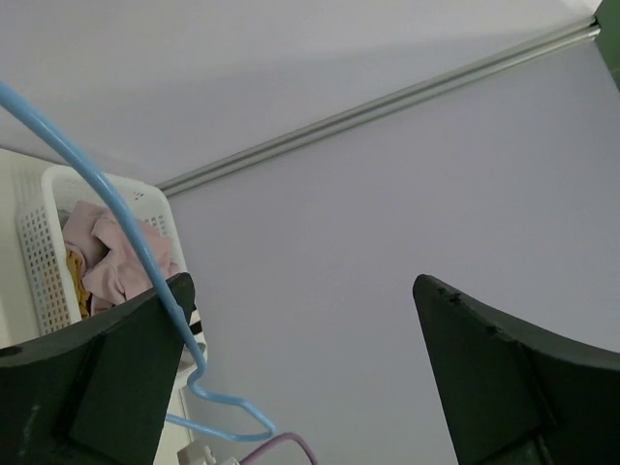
Point <499, 342> and point <583, 356>: distance? [inches] ~0.7 in
Point <38, 345> and point <461, 309>: distance? [inches] ~4.2 in
Point <231, 340> and point <529, 334>: distance? [inches] ~31.3 in
How far away does point <38, 345> sit from the point where this was shot? [inches] ~3.1 in
Would you say point <324, 383> sits under 10 in away from the camera? Write 1 for yes and 0 for no. 0
does point <583, 356> sit closer to the lens than point <231, 340> does
Write 1 for yes and 0 for no. 1
